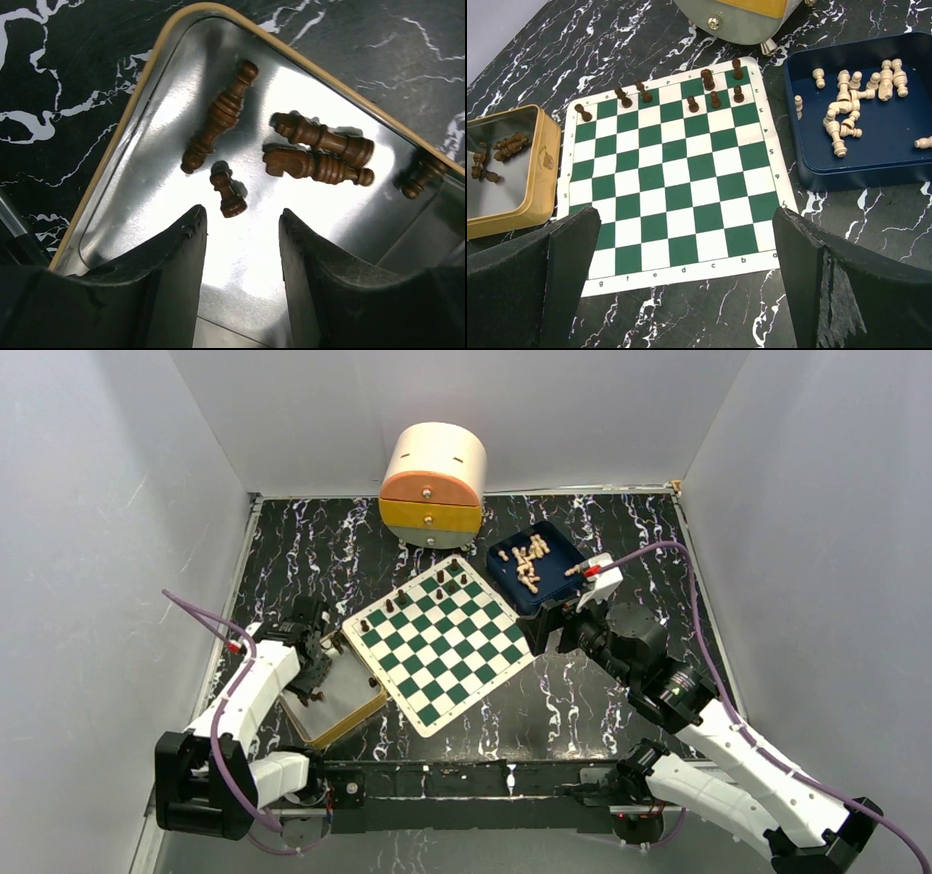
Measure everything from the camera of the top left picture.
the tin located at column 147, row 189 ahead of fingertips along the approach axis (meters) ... 0.035
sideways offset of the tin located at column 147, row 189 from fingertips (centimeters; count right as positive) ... -5.8
